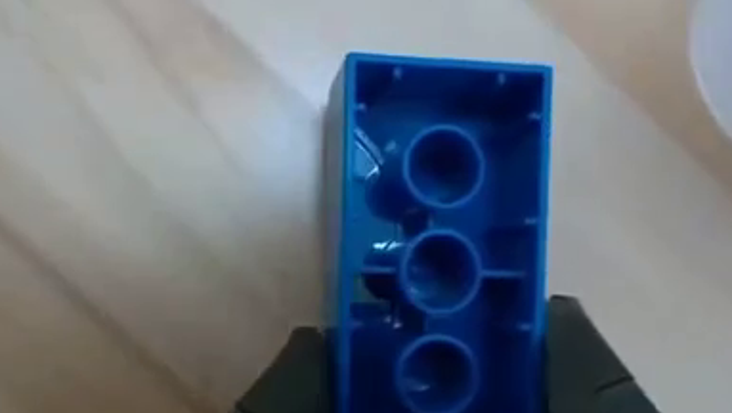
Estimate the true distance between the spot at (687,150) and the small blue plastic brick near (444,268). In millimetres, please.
64 millimetres

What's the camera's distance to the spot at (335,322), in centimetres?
9.3 centimetres

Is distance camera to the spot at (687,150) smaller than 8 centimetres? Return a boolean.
False

